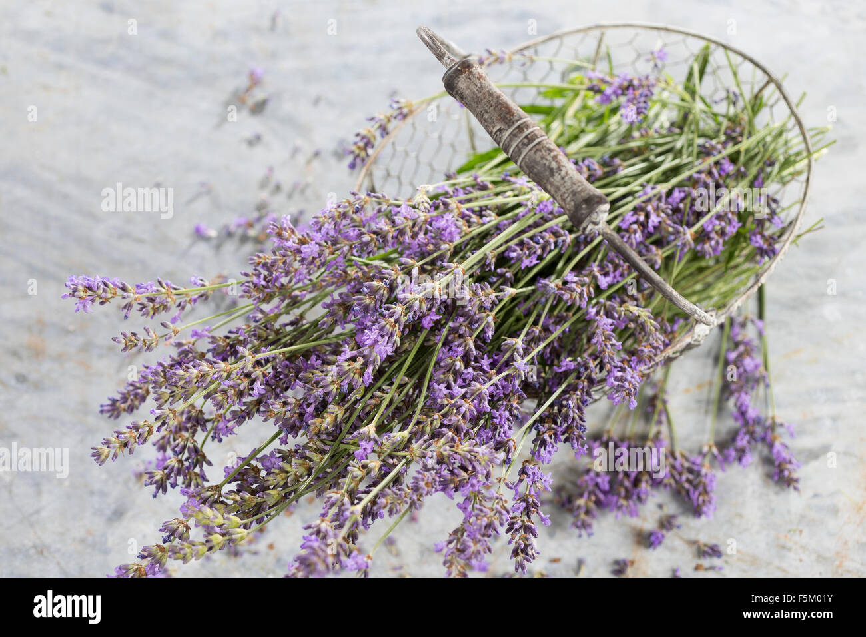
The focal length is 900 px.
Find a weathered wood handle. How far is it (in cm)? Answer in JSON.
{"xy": [525, 144], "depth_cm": 35.6}
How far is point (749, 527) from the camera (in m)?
0.517
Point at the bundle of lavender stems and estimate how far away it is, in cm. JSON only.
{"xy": [465, 342], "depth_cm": 35.6}
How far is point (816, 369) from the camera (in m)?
0.530
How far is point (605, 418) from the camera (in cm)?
53.4
